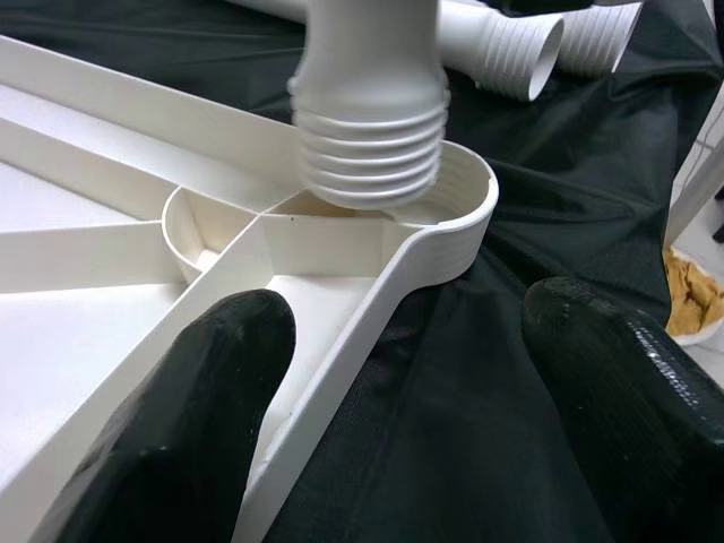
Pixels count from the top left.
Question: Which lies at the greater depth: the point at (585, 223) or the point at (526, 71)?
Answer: The point at (526, 71)

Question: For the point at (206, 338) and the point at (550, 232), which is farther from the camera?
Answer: The point at (550, 232)

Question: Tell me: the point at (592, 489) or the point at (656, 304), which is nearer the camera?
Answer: The point at (592, 489)

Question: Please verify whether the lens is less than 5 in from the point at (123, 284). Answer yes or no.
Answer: No

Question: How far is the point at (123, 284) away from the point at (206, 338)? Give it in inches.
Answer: 4.9 in

